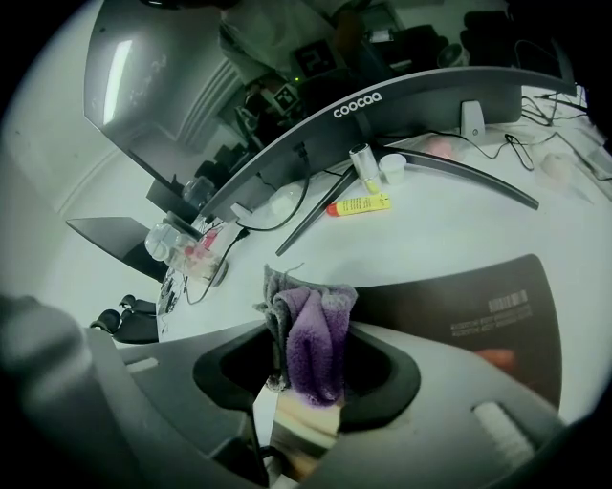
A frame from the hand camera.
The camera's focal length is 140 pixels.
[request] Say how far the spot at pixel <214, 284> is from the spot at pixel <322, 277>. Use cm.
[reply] 26.6
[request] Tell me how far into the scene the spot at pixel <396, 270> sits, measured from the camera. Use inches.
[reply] 4.5
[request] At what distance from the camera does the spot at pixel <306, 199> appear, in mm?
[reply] 260
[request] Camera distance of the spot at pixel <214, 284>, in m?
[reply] 0.289
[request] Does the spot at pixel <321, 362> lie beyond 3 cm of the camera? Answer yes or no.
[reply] yes
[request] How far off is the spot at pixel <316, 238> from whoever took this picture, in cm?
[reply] 19.4
